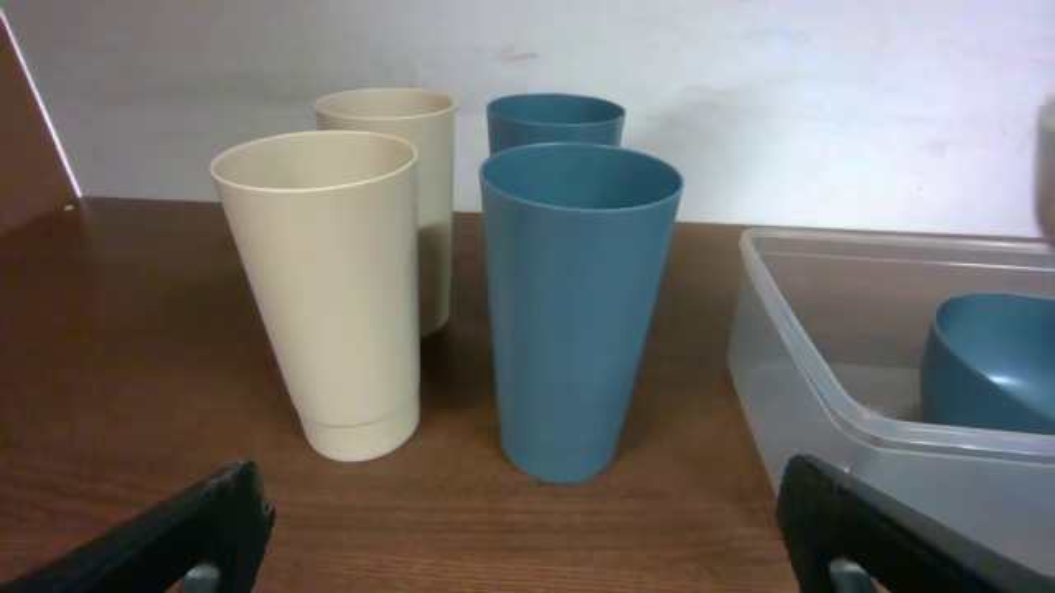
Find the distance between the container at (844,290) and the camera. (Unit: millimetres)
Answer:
364 millimetres
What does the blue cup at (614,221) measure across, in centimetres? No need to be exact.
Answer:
7 centimetres
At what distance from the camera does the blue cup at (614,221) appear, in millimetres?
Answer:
202 millimetres
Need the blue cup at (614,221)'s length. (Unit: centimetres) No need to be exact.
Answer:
18 centimetres
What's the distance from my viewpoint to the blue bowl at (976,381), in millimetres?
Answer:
283 millimetres
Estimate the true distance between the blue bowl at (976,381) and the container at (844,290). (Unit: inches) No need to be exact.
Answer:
4 inches
